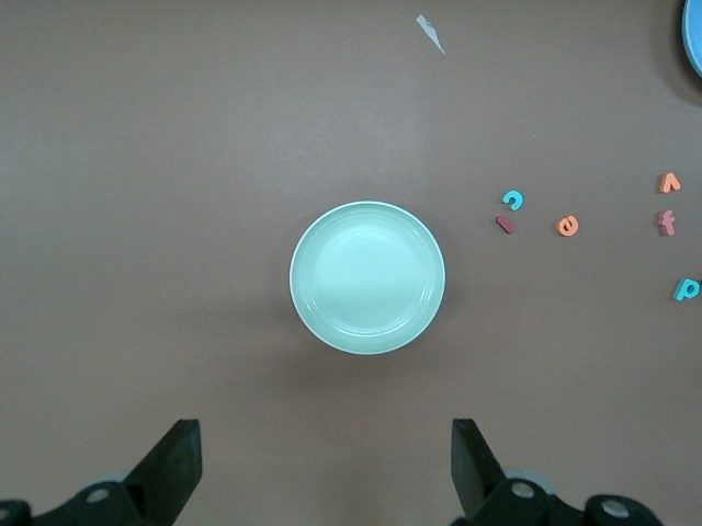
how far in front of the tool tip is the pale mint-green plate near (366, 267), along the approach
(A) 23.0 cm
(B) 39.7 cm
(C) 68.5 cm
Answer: (B)
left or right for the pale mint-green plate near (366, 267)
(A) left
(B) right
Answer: (B)
